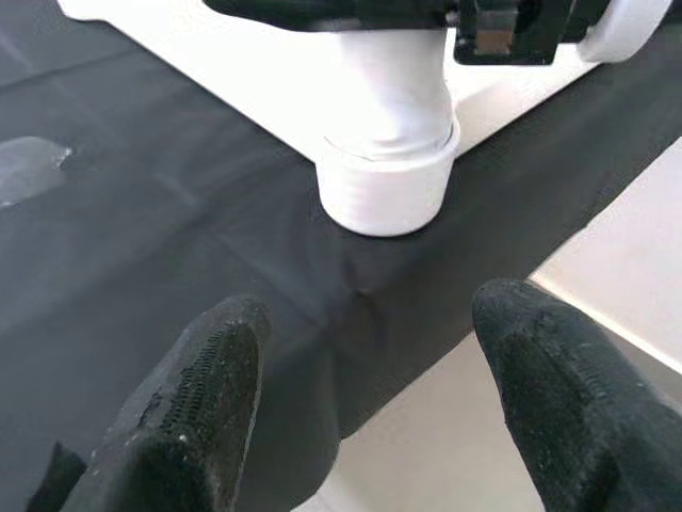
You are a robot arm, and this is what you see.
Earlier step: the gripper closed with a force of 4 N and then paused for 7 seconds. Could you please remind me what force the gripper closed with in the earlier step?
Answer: It was 4 N.
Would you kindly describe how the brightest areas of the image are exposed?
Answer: The brightest areas near the top look overexposed, with little detail left.
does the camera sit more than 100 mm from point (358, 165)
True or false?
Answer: True.
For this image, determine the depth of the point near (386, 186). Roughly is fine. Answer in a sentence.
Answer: From the viewpoint of this photo, the point near (386, 186) is 175 mm away.
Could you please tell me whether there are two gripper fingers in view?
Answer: Yes, there are two.
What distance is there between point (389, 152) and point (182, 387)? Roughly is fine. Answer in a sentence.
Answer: Going straight from point (389, 152) to point (182, 387) covers 123 mm.
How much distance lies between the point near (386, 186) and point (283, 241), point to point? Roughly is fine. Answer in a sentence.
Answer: The distance separating the point near (386, 186) and point (283, 241) is roughly 57 mm.
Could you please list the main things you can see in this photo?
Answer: Two dark gripper fingers, a white object with a rounded cylindrical end, some black parts, a dark sheet and a pale surface are in view.
